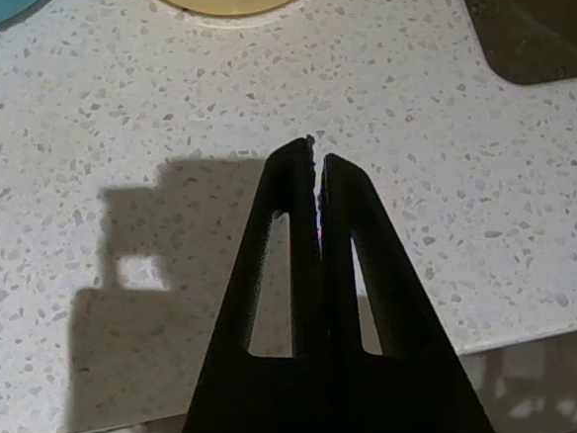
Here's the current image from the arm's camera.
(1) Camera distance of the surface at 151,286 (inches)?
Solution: 9.5
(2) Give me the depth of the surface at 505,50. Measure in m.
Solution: 0.284
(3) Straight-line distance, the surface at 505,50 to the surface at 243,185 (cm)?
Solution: 13.1
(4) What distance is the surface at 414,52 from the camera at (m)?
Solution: 0.280
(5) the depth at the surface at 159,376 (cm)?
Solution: 23.1
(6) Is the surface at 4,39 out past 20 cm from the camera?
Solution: yes
